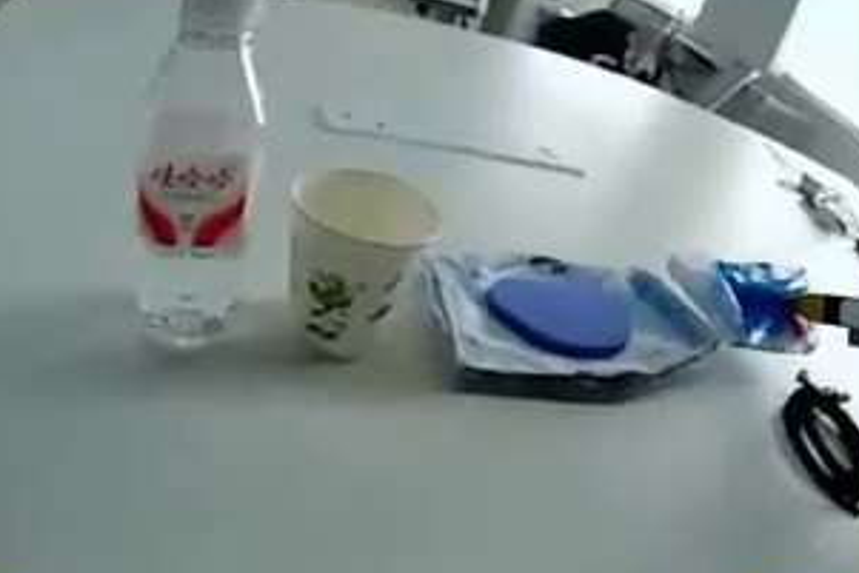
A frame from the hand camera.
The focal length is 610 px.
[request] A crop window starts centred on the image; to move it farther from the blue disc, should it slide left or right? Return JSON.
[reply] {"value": "left"}
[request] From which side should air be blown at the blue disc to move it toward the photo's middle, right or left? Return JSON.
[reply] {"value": "right"}
